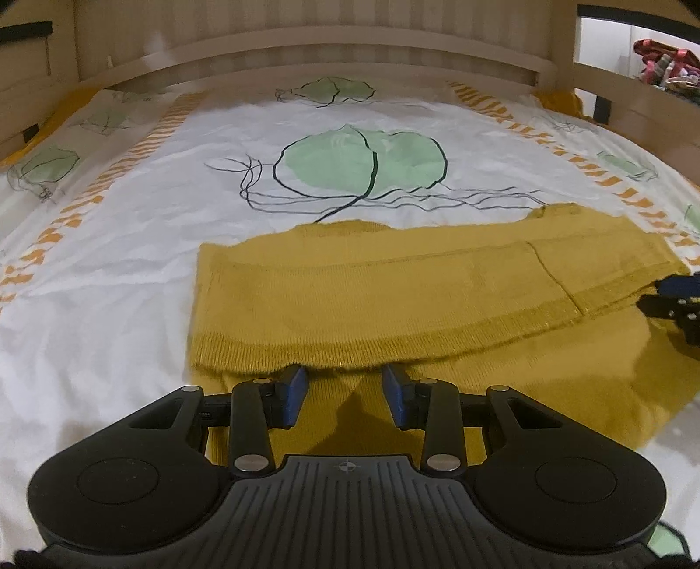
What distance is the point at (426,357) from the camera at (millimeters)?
Approx. 150 mm
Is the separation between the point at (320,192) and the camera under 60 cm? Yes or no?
Yes
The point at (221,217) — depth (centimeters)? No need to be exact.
Approx. 29 cm
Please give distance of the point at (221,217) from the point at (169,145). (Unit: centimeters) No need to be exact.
Approx. 36 cm
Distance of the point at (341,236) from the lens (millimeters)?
Approx. 240 mm
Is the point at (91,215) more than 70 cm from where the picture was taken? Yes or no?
No
